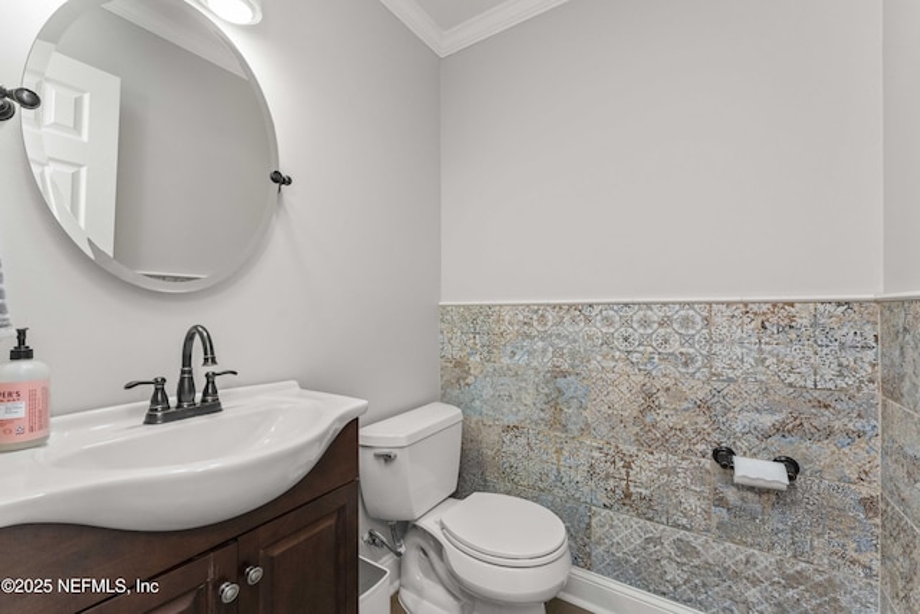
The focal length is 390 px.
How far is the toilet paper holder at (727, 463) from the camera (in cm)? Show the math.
Endpoints: (711, 453), (800, 471)
Physical size ≈ 29.0 cm
Size in pixels = √((800 − 711)² + (471 − 453)²) = 91 px
Depth = focal length × physical size / size in pixels = 390 × 29.0 / 91 = 124.3 cm
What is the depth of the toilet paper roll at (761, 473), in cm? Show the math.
Endpoints: (733, 470), (789, 479)
Physical size ≈ 17.0 cm
Size in pixels = √((789 − 733)² + (479 − 470)²) = 57 px
Depth = focal length × physical size / size in pixels = 390 × 17.0 / 57 = 116.3 cm
